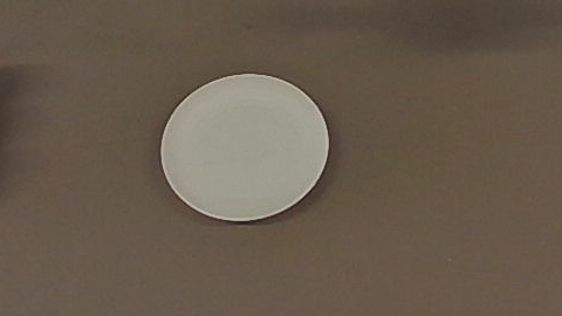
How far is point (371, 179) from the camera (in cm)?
97.9
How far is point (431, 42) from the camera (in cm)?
111.5
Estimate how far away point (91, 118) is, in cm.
102.6
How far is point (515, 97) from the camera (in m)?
1.064
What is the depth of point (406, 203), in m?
0.961
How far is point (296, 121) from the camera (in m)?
1.021
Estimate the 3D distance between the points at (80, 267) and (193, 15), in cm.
42.3
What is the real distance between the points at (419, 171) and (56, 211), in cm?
48.5
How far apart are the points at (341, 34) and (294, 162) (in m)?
0.241
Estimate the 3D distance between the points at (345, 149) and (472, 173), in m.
0.178
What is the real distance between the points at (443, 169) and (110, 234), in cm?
44.8
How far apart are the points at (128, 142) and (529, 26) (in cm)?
63.6
